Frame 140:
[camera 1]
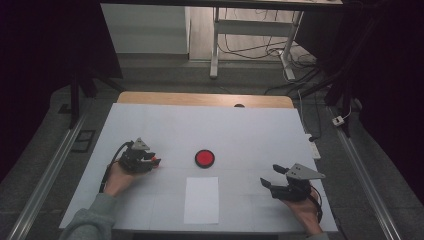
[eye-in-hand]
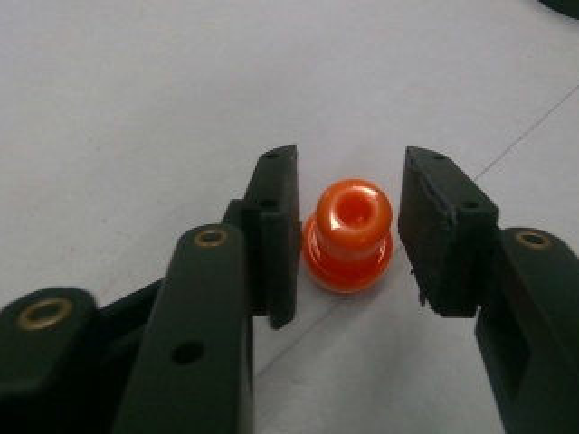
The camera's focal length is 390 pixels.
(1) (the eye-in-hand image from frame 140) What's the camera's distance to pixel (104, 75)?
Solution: Close to 15.2 cm.
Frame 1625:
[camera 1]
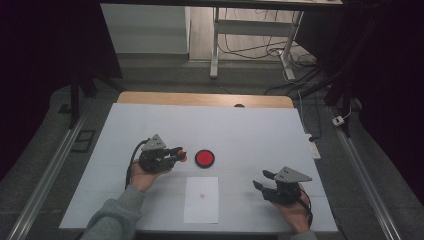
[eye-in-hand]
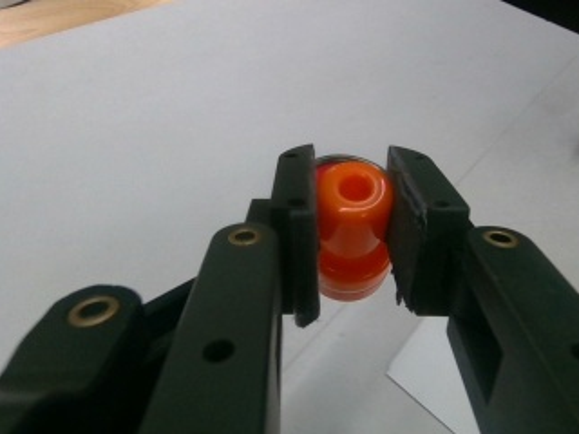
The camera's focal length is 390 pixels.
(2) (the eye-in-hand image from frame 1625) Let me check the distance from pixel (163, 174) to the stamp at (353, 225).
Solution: roughly 16.1 cm
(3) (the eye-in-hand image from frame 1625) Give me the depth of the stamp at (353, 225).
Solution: It's about 9.7 cm away.
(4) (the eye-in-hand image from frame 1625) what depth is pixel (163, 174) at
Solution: It's roughly 23.0 cm from the lens.
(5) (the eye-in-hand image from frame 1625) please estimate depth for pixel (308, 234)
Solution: About 8.0 cm.
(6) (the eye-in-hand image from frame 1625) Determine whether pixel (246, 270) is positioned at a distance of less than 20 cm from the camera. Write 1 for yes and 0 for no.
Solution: 1
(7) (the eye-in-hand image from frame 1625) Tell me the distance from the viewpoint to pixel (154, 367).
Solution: Close to 6.4 cm.
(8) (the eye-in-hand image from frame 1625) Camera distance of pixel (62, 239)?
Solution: Approximately 19.8 cm.
